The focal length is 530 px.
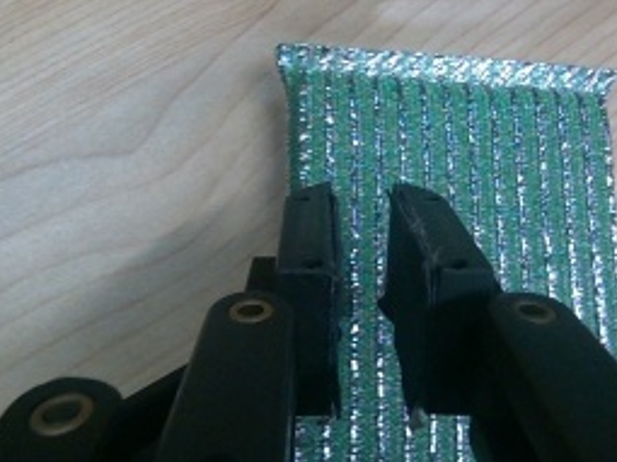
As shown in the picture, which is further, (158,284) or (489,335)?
(158,284)

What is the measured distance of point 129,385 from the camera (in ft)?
0.425

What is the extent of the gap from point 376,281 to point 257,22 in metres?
0.083

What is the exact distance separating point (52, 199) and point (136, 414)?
0.089 meters

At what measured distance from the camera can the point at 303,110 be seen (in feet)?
0.421

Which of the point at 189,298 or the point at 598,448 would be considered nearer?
the point at 598,448

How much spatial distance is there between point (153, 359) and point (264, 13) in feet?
0.327

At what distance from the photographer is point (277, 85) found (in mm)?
146

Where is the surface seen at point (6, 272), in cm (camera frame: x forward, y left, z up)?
(13.1, 7.5, -1.0)

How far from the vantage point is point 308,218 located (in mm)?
92

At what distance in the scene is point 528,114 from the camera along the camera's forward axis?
0.446 ft

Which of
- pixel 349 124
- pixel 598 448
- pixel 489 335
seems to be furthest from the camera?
pixel 349 124

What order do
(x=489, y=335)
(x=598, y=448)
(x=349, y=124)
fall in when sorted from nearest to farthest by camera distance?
(x=598, y=448) → (x=489, y=335) → (x=349, y=124)

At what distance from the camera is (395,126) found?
5.15 inches

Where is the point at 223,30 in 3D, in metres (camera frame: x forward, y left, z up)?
(0.147, 0.024, 0.057)

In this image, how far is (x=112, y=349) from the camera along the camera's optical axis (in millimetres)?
131

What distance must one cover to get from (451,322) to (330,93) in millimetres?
73

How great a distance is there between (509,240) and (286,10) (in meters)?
0.089

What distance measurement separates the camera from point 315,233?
0.087m

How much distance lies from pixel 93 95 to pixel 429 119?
3.53 inches

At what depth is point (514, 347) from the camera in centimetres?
6.6

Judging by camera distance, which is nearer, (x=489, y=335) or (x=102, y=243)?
(x=489, y=335)

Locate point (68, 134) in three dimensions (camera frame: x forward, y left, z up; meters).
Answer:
(0.138, 0.063, 0.026)
